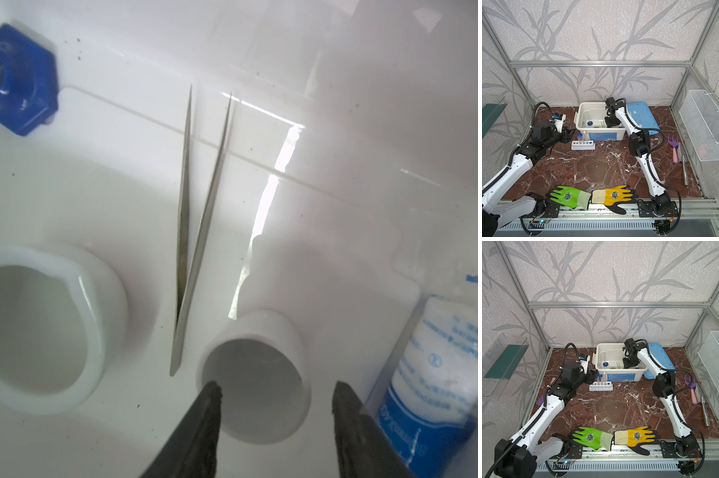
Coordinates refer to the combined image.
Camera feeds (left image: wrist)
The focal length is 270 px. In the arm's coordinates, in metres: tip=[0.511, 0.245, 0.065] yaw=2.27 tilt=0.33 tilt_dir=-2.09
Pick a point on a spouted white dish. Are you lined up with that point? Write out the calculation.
Spouted white dish: at (108, 306)
Where the gripper would land: (281, 331)
Offset right in the picture ≈ -0.071 m
Offset up in the picture ≈ 0.022 m
Picture right, in the arm's axes = (cos(yaw), sin(yaw)) = (cos(2.27), sin(2.27)) = (-0.644, 0.765)
Picture up, in the arm's axes = (-sin(yaw), cos(yaw)) = (-0.765, -0.644)
Move = offset right × picture right + offset up × picture up = -0.071 × (-0.644, 0.765) + 0.022 × (-0.765, -0.644) = (0.029, -0.068) m
New position = tip + move = (0.511, 0.245) + (0.029, -0.068) = (0.540, 0.177) m
Distance to move = √(0.029² + (-0.068)²) = 0.074 m
Lined up (within 0.02 m)? 0.074 ≥ 0.02, so no
